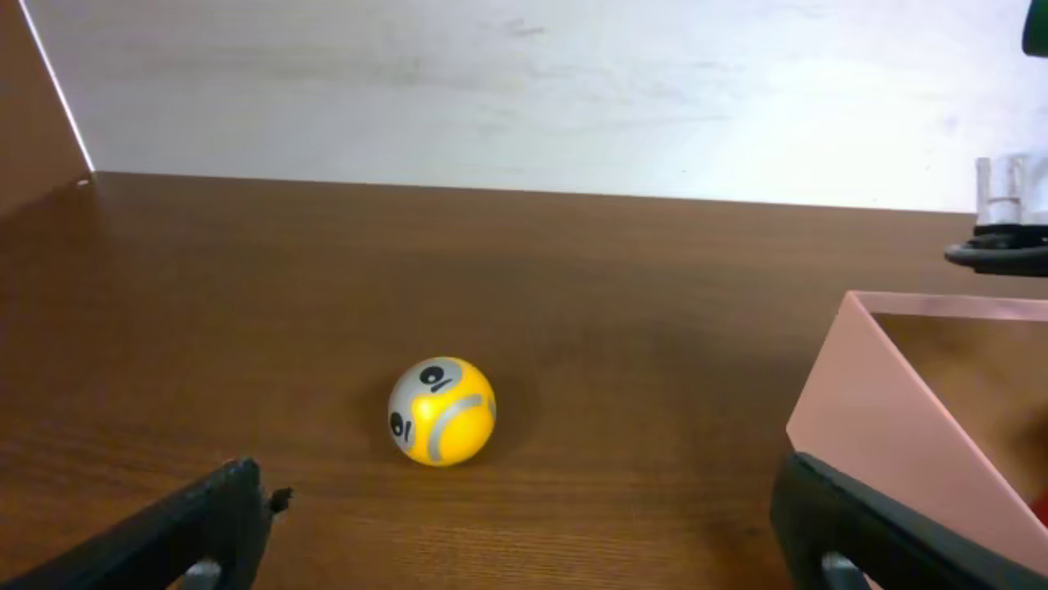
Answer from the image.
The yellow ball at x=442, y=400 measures 5.7 cm across.
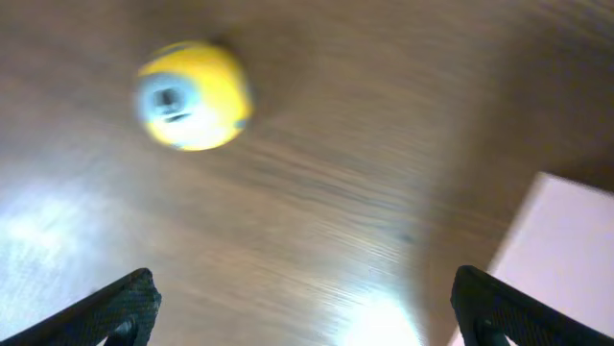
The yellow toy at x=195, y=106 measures 5.8 cm across.
